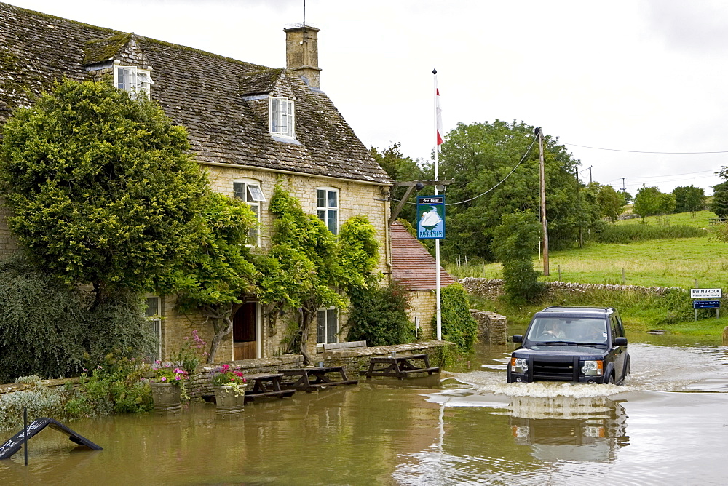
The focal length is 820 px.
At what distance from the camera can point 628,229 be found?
235 ft

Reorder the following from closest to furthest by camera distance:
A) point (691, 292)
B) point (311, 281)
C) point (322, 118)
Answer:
point (311, 281)
point (322, 118)
point (691, 292)

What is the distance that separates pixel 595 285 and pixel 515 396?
28091 mm

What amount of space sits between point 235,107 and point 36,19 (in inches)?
242

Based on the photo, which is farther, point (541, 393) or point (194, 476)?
point (541, 393)

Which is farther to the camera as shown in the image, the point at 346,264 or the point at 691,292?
the point at 691,292

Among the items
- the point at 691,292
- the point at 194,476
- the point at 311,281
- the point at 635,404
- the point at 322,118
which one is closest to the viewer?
the point at 194,476

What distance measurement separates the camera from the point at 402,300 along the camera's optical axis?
91.5ft

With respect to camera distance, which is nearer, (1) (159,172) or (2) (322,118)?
(1) (159,172)

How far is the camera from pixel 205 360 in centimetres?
2244

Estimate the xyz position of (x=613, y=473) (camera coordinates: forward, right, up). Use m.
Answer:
(11.06, 3.35, -3.11)

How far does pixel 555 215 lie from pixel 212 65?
45306 millimetres

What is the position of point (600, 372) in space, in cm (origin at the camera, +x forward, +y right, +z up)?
(1742, 501, -273)

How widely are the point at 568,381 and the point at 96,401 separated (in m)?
9.83

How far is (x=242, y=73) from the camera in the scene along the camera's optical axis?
2831cm

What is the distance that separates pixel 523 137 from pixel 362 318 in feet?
169

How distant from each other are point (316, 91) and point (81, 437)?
19.9m

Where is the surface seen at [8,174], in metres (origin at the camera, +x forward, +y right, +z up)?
(17.17, -7.42, 1.43)

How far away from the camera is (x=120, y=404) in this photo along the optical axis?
55.8ft

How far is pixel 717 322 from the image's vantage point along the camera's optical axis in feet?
121

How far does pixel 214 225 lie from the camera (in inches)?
835

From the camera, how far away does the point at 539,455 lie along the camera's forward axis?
40.6 feet

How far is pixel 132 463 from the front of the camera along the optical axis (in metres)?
12.3
